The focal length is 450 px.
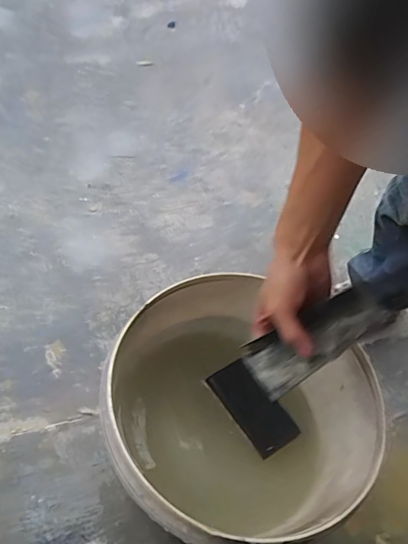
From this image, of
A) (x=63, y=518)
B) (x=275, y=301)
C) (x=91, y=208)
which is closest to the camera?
(x=275, y=301)

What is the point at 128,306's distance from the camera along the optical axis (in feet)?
3.130

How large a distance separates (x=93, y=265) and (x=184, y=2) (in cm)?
117.2

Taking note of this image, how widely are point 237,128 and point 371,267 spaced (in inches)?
25.12

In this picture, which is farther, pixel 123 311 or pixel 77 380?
pixel 123 311

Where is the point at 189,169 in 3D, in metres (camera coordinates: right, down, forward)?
(-0.047, -0.269, 1.219)

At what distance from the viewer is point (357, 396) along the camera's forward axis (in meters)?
0.564

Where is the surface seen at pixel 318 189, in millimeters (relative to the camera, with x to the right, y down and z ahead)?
(105, -77, 460)

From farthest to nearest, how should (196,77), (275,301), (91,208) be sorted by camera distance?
(196,77) → (91,208) → (275,301)

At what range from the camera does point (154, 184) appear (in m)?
1.174

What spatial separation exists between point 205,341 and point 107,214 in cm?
53.8

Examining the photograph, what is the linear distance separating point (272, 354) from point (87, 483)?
0.445m

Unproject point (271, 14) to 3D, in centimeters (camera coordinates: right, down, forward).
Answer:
(21.6, -87.9, 166.3)

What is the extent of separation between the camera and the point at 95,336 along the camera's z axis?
2.968 ft

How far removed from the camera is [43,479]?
726mm

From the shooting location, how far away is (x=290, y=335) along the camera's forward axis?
47.5cm

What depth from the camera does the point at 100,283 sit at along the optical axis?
0.980m

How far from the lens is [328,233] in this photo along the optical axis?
1.584 ft

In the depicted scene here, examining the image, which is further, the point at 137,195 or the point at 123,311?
the point at 137,195

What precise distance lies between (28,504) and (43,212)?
65.5 cm

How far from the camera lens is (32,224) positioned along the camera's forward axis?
1.038 meters

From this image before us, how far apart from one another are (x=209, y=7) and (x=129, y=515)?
5.497ft
